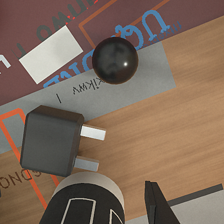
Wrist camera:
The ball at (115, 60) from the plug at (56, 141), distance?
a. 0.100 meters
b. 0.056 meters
b. 0.056 meters
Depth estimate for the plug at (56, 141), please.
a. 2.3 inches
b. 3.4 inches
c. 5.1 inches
c. 5.1 inches
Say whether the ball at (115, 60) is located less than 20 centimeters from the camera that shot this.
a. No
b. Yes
b. Yes
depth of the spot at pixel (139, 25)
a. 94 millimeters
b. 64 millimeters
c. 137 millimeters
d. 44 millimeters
c. 137 millimeters
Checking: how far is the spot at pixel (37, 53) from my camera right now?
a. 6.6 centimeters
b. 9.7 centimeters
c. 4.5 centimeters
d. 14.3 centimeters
d. 14.3 centimeters
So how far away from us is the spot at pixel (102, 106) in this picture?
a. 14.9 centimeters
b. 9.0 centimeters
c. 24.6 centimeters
a. 14.9 centimeters
